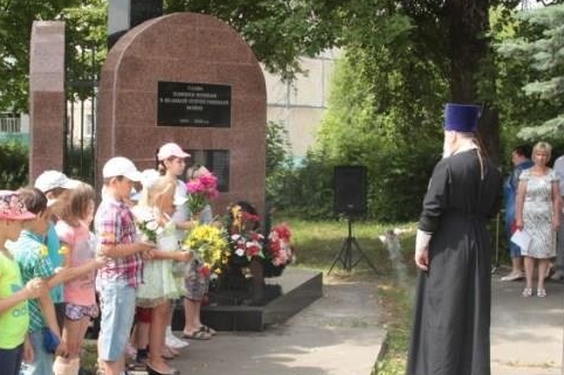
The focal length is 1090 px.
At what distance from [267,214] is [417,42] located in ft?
20.4

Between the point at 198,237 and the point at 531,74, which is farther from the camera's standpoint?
the point at 531,74

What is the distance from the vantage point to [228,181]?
37.4ft

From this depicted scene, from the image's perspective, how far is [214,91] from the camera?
1120 cm

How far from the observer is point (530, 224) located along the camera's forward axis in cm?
1320

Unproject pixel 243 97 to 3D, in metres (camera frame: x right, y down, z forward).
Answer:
(-0.40, -0.94, 11.40)

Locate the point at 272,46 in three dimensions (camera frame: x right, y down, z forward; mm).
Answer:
(-142, -1932, 14955)

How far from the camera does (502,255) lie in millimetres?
16752

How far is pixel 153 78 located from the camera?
10756 mm

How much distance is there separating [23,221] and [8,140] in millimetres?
29180

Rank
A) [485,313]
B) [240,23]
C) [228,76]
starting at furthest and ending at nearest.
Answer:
[240,23] > [228,76] > [485,313]

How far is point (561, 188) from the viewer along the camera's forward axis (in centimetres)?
1337

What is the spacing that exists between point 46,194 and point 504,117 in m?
14.5

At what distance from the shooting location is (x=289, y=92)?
4280 centimetres

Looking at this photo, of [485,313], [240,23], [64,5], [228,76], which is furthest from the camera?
[64,5]

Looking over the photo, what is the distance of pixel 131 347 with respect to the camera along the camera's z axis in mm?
8182

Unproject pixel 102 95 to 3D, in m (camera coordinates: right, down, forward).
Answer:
(-1.77, -0.91, 10.66)

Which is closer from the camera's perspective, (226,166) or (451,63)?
(226,166)

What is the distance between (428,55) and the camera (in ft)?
59.2

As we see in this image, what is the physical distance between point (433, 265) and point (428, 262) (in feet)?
0.14

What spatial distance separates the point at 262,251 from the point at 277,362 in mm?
1921

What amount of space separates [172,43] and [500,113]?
872 cm

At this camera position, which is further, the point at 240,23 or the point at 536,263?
the point at 240,23
